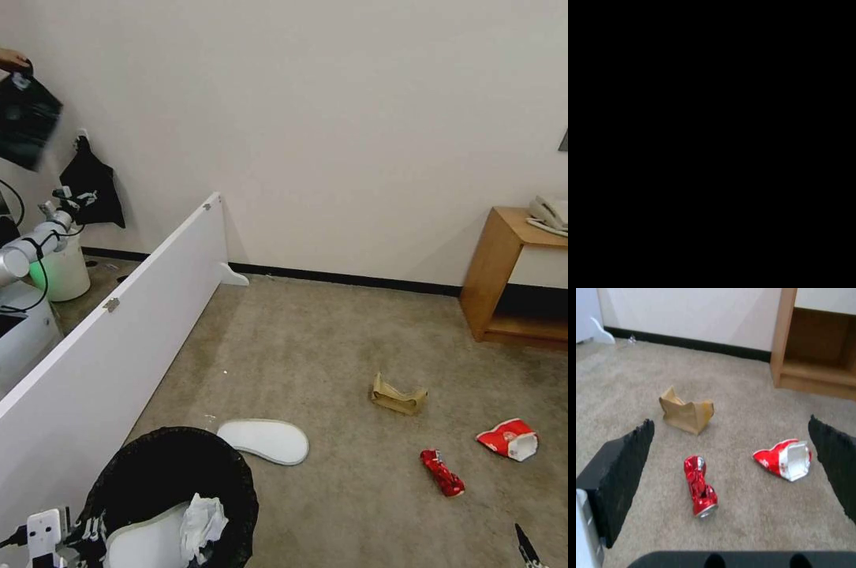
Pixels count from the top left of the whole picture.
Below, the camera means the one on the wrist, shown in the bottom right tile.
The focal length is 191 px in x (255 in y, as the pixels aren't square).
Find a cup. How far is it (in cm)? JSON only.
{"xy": [785, 460], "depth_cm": 50.0}
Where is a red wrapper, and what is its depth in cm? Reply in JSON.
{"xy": [700, 485], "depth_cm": 41.4}
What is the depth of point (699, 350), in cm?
126.2
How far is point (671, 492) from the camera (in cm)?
46.1
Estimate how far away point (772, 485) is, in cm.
50.7
